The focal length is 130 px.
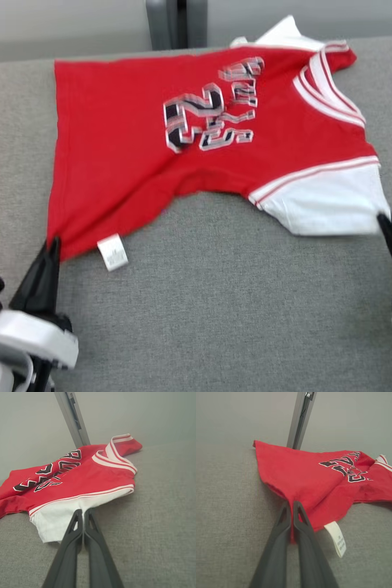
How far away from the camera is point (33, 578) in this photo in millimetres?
135

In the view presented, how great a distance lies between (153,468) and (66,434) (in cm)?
48.8

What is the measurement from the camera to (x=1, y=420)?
60.7 cm

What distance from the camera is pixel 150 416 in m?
0.53

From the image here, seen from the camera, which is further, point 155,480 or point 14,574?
point 155,480

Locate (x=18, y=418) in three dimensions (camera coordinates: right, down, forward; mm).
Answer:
(-365, -327, 593)

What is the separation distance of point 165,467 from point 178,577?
0.555ft

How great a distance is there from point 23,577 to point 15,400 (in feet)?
2.23

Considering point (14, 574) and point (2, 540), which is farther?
point (2, 540)

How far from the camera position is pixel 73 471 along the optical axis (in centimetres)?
27.6

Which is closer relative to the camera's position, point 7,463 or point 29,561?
point 29,561

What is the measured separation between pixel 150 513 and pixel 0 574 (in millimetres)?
204

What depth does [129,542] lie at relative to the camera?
0.14 meters

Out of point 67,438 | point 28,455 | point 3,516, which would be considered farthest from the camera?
point 28,455

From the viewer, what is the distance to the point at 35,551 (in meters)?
0.16

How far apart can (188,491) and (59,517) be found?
16.2 centimetres

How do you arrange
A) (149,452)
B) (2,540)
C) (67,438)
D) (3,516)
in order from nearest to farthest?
(2,540) → (3,516) → (149,452) → (67,438)

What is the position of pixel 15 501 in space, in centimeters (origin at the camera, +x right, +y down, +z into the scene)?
(-16.2, 2.2, 24.7)

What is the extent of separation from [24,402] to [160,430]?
1.827 feet

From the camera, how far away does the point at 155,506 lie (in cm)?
17.1

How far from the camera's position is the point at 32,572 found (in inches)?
5.54

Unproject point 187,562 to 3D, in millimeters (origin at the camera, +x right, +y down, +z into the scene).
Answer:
(76, 62, 117)

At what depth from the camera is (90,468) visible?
0.25 metres
